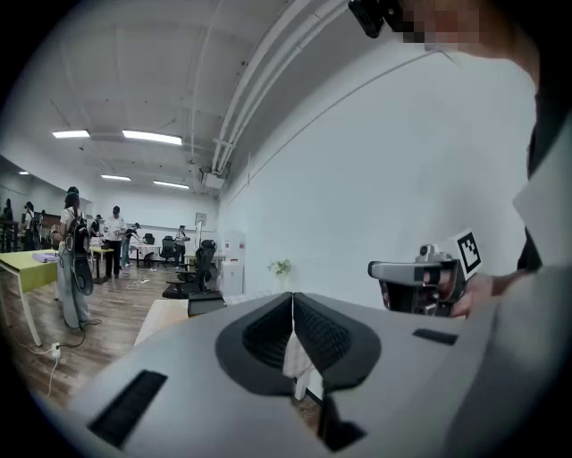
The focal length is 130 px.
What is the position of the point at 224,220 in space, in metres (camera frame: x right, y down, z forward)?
(-1.804, -0.218, 3.621)

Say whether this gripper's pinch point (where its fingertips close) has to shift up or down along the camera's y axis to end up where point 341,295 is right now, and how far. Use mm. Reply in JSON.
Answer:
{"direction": "down", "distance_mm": 293}

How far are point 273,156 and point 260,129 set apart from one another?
1.053m

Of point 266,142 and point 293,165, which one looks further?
point 266,142

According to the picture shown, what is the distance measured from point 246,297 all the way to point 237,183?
2467 mm

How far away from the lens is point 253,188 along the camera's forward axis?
187.0 cm

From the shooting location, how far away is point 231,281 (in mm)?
1746

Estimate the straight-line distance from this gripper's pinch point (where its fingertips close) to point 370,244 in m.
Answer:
0.560

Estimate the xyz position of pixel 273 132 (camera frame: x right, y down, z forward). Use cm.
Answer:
(-18.4, -121.7, 150.8)

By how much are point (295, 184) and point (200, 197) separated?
221.67 inches

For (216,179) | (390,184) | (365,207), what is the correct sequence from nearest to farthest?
1. (390,184)
2. (365,207)
3. (216,179)

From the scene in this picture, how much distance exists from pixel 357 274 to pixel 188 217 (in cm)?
616.1

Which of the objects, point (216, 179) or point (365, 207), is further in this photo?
point (216, 179)

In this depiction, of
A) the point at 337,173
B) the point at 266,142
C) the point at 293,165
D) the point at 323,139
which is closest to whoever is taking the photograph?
the point at 337,173

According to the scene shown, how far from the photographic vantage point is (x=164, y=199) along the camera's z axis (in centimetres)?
419.1

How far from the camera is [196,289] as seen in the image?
1483mm

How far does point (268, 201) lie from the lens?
55.89 inches

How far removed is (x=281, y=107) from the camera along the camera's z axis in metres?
1.424

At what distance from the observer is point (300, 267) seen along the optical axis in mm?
904

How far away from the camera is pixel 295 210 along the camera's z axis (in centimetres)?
101.8

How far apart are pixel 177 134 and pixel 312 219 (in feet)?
12.411

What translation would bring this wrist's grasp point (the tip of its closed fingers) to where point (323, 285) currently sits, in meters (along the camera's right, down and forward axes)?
(0.192, 0.280, 0.622)

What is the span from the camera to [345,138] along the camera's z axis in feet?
2.236

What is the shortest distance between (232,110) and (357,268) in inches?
81.45

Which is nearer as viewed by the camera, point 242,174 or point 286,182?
point 286,182

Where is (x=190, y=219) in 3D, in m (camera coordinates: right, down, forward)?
(-4.020, -0.354, 4.860)

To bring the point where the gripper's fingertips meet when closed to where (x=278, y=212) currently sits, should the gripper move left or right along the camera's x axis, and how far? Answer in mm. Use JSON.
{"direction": "left", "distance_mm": 99}
